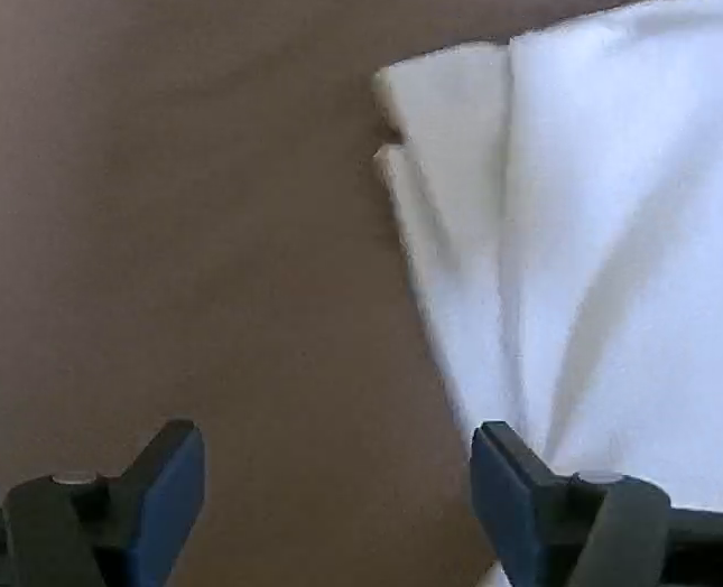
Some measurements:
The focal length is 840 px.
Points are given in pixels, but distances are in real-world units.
Distance (point 188,380, point 720,462) - 13.7 centimetres
camera-to-point 460,221 distance - 23.1 centimetres
farther-by point 149,161 vs point 612,551 - 14.1 centimetres
